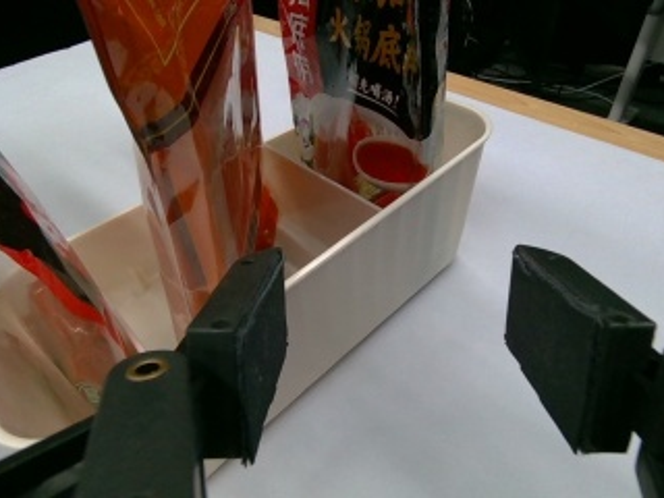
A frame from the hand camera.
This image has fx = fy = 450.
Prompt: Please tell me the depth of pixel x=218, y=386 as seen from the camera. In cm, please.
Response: The depth is 7.0 centimetres.

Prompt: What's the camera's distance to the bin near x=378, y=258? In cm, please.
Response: It's 19.5 centimetres away.

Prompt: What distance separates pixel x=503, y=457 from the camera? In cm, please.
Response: About 19.4 centimetres from the camera.

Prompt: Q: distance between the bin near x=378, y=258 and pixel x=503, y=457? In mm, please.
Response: Roughly 105 millimetres in a straight line.

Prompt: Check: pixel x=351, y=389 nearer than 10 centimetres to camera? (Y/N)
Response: N

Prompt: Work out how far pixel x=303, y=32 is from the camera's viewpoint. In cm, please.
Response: The depth is 24.6 centimetres.

